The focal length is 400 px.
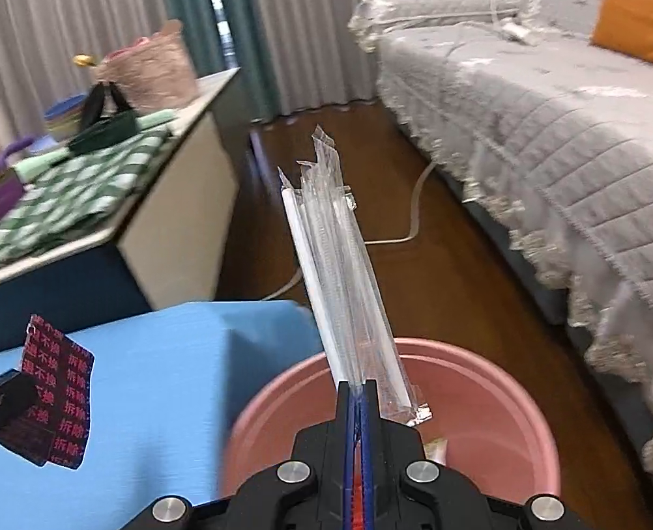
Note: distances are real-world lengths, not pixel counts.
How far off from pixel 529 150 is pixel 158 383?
0.553m

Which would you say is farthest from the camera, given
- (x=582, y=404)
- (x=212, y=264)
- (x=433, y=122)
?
(x=433, y=122)

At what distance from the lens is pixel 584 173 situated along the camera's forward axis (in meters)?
0.398

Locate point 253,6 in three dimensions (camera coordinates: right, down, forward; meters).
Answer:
(-0.387, -1.316, 1.701)

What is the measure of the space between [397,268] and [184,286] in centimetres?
48.4

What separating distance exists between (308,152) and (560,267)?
3.973 feet

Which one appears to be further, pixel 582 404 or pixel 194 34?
pixel 194 34

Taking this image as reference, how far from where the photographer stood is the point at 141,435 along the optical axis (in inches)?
10.69

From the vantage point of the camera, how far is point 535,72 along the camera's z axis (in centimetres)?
54.9

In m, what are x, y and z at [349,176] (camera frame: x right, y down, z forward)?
(0.073, -0.290, 1.284)

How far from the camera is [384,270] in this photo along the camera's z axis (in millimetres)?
863

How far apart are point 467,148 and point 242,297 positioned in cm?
57.9

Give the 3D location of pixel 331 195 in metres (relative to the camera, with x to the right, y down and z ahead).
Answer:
(0.002, -0.027, 0.154)

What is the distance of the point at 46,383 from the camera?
17.3cm

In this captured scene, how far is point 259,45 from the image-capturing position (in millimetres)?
1827

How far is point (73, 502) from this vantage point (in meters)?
0.226

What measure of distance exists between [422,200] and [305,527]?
105.9cm

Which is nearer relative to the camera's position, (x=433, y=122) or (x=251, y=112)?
(x=433, y=122)

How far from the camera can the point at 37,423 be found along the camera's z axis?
6.24 inches

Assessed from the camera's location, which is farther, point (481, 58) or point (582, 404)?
point (481, 58)

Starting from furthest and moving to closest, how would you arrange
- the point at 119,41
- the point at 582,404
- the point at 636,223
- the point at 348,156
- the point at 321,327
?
1. the point at 119,41
2. the point at 348,156
3. the point at 582,404
4. the point at 636,223
5. the point at 321,327

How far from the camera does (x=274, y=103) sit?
201.1 centimetres

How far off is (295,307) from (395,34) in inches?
46.80
